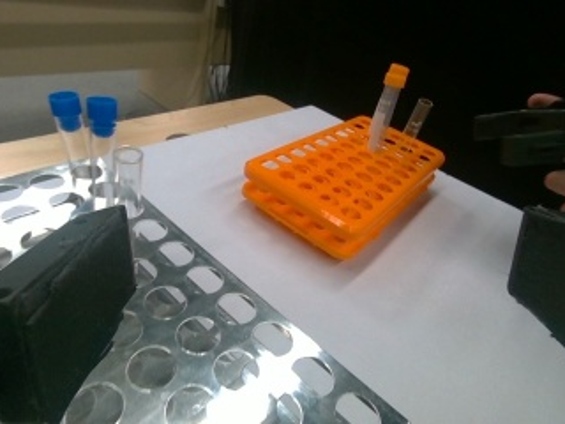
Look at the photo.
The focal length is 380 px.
Operator: Can you tell me which is farther away, the orange-capped tube at x=396, y=75 or the blue cap at x=64, y=99?
Robot: the orange-capped tube
Operator: Guess the length of the blue cap at x=64, y=99. Don't use digits.
Robot: two centimetres
Operator: How far is the blue cap at x=64, y=99 to the orange-capped tube at x=396, y=75? Don't use digits.
Robot: thirty-two centimetres
